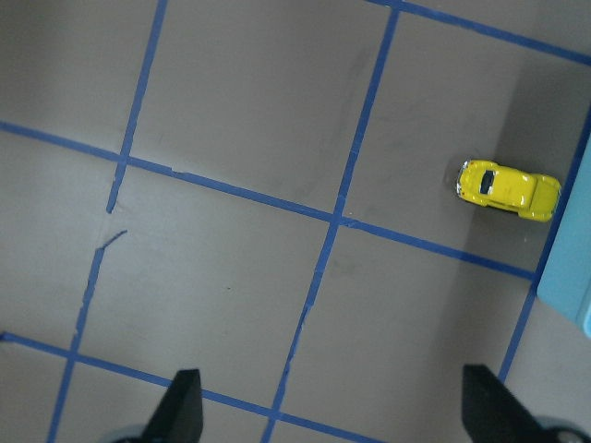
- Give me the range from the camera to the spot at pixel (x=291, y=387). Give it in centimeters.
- About 50 cm from the camera.
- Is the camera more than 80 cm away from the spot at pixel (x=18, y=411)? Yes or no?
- no
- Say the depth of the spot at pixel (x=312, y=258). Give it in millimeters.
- Roughly 487 mm.
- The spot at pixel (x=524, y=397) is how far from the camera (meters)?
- That's 0.50 m.
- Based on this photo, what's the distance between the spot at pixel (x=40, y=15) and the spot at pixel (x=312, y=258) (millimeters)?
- About 403 mm, straight-line.
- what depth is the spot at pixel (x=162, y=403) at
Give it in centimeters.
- The spot at pixel (x=162, y=403) sits about 12 cm away.
